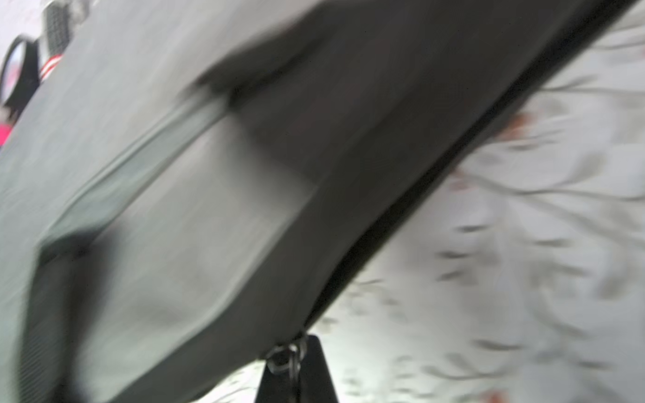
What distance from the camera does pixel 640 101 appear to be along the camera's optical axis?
0.105 meters

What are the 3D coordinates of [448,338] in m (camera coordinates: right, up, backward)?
(0.046, -0.047, -0.123)

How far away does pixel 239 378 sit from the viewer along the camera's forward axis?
166 mm

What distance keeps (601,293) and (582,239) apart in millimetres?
16

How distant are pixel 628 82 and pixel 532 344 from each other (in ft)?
0.279

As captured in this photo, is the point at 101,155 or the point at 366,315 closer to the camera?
the point at 101,155

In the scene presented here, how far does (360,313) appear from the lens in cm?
14.0

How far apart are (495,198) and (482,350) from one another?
0.050 meters

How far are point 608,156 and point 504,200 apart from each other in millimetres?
31

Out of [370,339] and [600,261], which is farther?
[370,339]

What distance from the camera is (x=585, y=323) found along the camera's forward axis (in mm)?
106

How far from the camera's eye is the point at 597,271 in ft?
0.348

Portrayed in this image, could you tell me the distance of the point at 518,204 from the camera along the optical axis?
11.8cm

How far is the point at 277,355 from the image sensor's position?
86mm

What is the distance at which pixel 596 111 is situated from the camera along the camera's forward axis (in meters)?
0.110

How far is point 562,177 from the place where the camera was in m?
0.113

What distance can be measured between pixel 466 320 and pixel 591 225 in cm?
4.9

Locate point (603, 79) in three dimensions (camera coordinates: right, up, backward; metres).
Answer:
(0.093, 0.038, -0.110)

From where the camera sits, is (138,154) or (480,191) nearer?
(138,154)

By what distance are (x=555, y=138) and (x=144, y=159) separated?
13.6 cm

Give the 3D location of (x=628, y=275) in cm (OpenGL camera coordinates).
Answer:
(9.1, -2.0, -10.3)
